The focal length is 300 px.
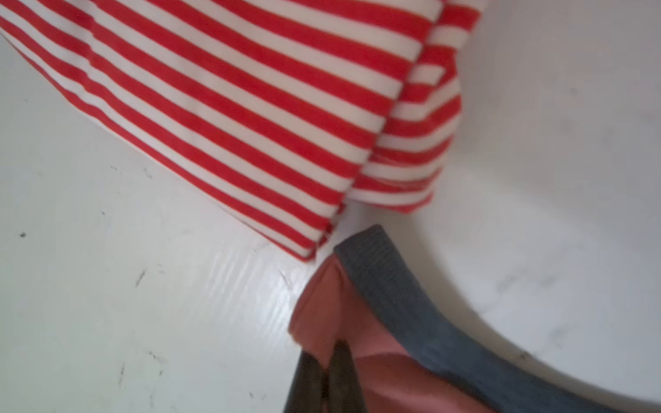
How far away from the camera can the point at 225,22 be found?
88mm

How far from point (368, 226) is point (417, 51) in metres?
0.066

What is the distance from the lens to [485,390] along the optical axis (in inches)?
4.90

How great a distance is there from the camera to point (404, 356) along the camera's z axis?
0.131 meters

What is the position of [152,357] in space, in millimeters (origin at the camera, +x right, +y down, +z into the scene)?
(-101, 80, 173)

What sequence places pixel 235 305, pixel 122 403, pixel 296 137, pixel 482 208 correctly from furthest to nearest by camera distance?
pixel 122 403 > pixel 235 305 > pixel 482 208 > pixel 296 137

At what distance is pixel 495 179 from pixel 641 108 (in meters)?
0.044

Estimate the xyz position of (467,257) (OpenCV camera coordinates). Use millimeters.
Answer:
(52, 18, 116)

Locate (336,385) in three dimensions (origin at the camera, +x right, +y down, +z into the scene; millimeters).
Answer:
(1, 41, 76)

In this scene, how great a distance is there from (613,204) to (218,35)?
0.138 meters

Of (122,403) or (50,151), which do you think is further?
(122,403)

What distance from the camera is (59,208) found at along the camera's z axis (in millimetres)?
162

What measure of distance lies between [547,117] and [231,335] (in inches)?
6.31

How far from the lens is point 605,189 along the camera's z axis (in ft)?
0.327

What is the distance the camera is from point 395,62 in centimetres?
7.4

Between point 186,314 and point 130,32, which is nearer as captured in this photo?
point 130,32

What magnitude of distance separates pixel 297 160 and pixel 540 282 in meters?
0.097

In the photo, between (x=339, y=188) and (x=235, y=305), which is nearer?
(x=339, y=188)

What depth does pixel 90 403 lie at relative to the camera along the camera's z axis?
0.651 feet

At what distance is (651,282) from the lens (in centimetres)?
10.3

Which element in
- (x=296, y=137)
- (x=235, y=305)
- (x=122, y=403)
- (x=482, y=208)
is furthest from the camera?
(x=122, y=403)

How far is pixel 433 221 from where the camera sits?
11.5 centimetres
